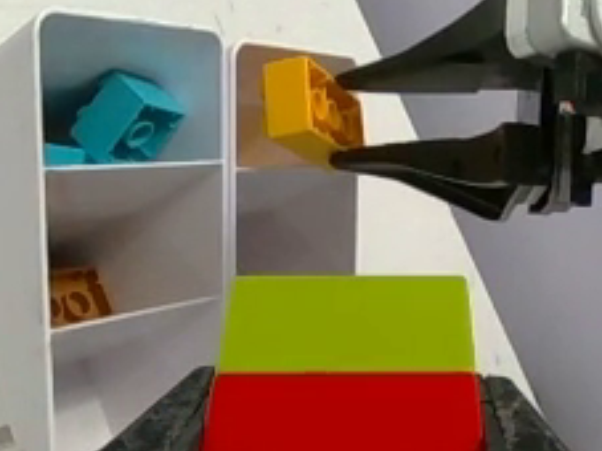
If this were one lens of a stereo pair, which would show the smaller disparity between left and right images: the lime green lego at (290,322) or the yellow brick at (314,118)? The yellow brick.
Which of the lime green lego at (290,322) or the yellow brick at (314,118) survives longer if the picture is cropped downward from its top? The lime green lego.
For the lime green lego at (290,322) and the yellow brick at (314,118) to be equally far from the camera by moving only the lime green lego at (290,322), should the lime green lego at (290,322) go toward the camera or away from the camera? Away from the camera.
